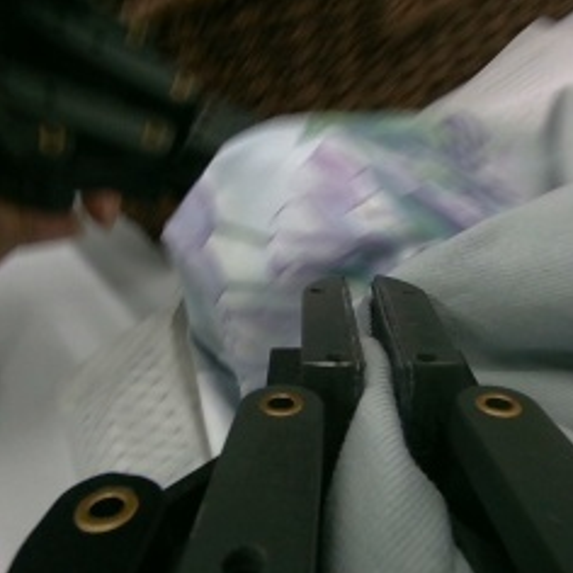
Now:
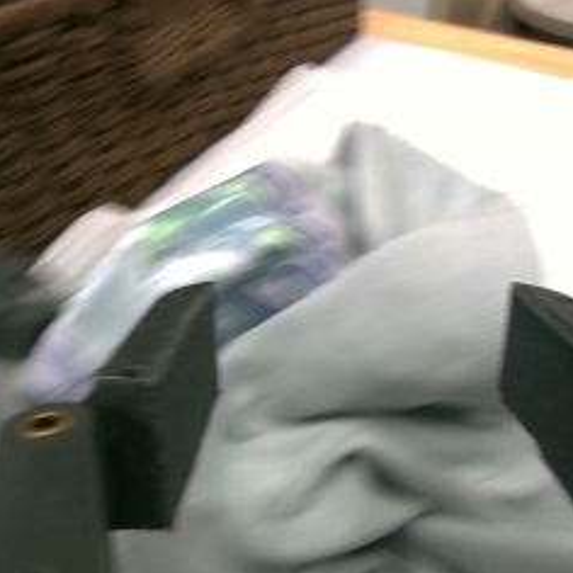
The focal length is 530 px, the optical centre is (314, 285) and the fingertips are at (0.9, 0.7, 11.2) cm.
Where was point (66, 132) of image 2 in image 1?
[308, 77]
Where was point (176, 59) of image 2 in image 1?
[414, 12]
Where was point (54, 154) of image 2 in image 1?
[294, 98]
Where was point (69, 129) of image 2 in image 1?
[310, 75]
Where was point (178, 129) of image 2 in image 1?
[404, 84]
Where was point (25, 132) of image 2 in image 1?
[275, 76]
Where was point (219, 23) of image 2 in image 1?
out of view
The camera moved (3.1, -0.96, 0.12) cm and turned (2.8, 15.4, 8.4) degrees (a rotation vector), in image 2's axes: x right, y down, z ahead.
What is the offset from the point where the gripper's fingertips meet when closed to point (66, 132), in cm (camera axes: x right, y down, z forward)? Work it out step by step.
Match in image 1: (308, 77)
Lens distortion: small
Without the rotation = (308, 77) rotated by (-2.8, -15.4, -8.4) degrees = (133, 111)
Disparity in x = 133 - 66 = 67 px
Pixels from centre = 133 - 314 = -181 px
Depth = (focal length * move right - pixels from centre * move ahead) / disparity = (530 * 3.1 - (-181) * 0.12) / 67 = (1643 - (-21.72)) / 67 = 1664.72 / 67 = 24.8 cm
Right of the camera ~ -11.7 cm
Down from the camera ~ -7.3 cm
From the fingertips = (right, down, depth) - fingertips = (-11.7, -7.3, 24.8) - (0.9, 0.7, 11.2) = (-12.6, -8.0, 13.6) cm
If I closed now, would that point be between the fingertips? no
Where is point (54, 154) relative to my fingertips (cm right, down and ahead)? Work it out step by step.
Match in image 1: (294, 98)
Lens distortion: small
Without the rotation = (294, 98) rotated by (-2.8, -15.4, -8.4) degrees = (121, 133)
Disparity in x = 121 - 54 = 67 px
Pixels from centre = 121 - 314 = -193 px
Depth = (focal length * move right - pixels from centre * move ahead) / disparity = (530 * 3.1 - (-193) * 0.12) / 67 = (1643 - (-23.16)) / 67 = 1666.16 / 67 = 24.9 cm
Right of the camera ~ -12.3 cm
Down from the camera ~ -6.2 cm
From the fingertips = (right, down, depth) - fingertips = (-12.3, -6.2, 24.9) - (0.9, 0.7, 11.2) = (-13.2, -6.9, 13.7) cm
If I closed now, would that point be between the fingertips? no
